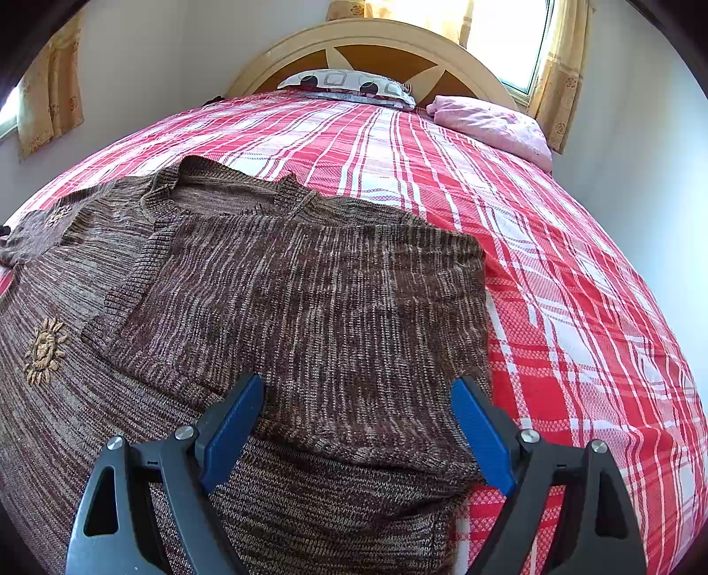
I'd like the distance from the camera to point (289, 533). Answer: Roughly 67 millimeters
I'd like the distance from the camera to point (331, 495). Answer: Roughly 79 millimeters
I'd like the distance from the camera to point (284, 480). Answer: Roughly 81 millimeters
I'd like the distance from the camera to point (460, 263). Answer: Roughly 182 millimeters
